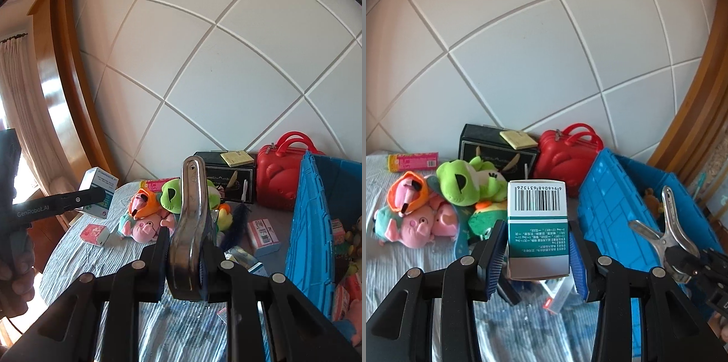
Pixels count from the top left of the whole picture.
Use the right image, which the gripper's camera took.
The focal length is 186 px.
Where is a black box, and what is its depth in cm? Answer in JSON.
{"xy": [492, 149], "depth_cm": 60.4}
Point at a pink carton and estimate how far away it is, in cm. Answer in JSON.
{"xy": [413, 161], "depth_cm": 57.5}
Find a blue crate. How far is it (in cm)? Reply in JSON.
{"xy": [618, 212], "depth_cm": 42.5}
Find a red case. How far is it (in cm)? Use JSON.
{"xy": [567, 161], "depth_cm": 64.8}
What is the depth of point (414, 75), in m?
0.48
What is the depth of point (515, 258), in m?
0.10
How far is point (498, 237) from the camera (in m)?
0.10
